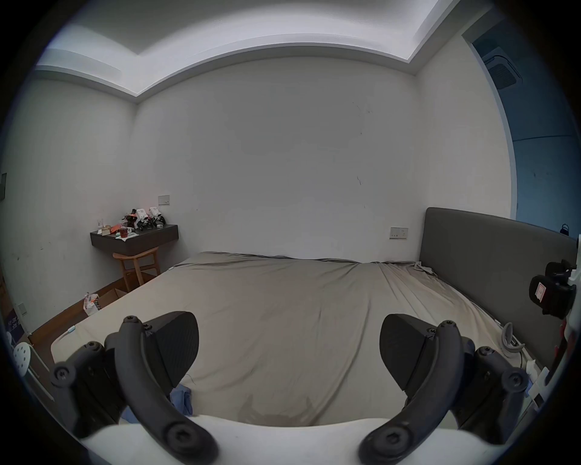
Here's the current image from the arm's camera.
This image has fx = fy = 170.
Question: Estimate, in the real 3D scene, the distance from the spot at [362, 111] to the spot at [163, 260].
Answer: 243 cm.

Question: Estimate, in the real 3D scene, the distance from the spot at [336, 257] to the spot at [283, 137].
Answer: 104 cm.

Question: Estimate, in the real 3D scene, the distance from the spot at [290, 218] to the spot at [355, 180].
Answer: 59 cm.

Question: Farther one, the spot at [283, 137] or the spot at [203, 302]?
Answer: The spot at [283, 137].

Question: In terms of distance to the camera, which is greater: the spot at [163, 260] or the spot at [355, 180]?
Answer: The spot at [163, 260].

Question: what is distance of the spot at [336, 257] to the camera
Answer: 136 cm.

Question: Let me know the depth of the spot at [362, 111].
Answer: 109 cm.

